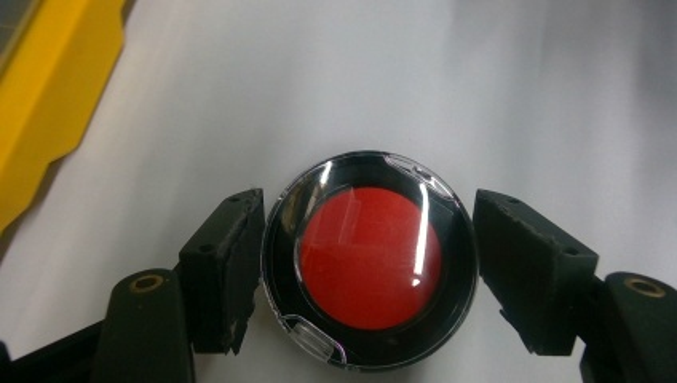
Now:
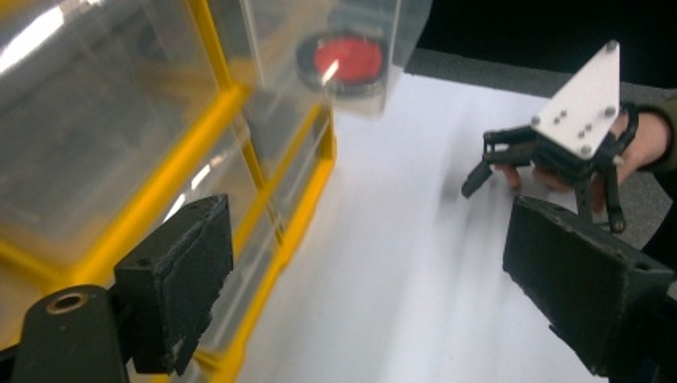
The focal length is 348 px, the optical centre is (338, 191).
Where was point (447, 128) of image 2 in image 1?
out of view
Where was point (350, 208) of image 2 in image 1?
[222, 24]
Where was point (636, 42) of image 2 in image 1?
out of view
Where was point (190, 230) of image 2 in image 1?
on the gripper
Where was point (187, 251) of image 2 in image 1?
on the gripper
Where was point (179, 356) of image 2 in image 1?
on the gripper
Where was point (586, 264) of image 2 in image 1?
on the gripper
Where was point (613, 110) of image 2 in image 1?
out of view
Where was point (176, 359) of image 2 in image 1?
on the gripper
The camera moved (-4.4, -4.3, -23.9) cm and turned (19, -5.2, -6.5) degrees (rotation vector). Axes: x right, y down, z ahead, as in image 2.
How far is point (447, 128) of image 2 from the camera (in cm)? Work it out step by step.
Same point in image 1: out of view, so can't triangulate
Depth ~ 47.4 cm
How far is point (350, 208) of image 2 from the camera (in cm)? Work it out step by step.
Same point in image 1: (222, 24)
Lens distortion: small
Corrected for the turn = (222, 24) rotated by (-19, 5.2, 6.5) degrees = (277, 144)
Parallax in x = 277 - 350 = -73 px
Pixels from centre = 277 - 338 = -61 px
Depth = (focal length * move right - pixels from centre * move ahead) / parallax = (348 * (-4.4) - (-61) * (-23.9)) / (-73) = (-1531.2 - 1457.9) / (-73) = -2989.1 / (-73) = 40.9 cm
